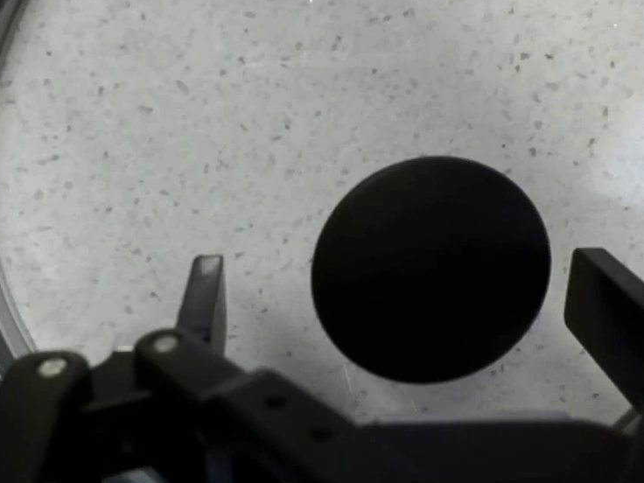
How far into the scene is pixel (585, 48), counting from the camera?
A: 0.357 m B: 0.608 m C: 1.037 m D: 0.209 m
D
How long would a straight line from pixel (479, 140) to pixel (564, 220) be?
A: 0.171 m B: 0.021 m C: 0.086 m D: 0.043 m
D
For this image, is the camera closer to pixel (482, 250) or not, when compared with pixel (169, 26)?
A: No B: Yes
B
